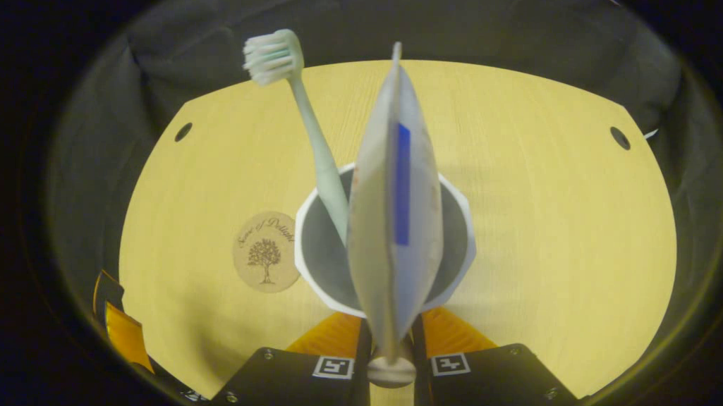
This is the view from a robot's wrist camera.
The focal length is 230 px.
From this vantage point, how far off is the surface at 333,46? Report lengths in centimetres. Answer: Roughly 34.5 cm.
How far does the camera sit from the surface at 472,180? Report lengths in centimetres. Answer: Approximately 19.2 cm.
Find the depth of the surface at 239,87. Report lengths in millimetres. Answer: 341 mm.
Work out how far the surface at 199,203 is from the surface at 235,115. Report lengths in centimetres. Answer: 16.9 cm
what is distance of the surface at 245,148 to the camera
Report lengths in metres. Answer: The surface at 245,148 sits about 0.264 m away.
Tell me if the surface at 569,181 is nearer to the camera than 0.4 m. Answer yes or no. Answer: yes
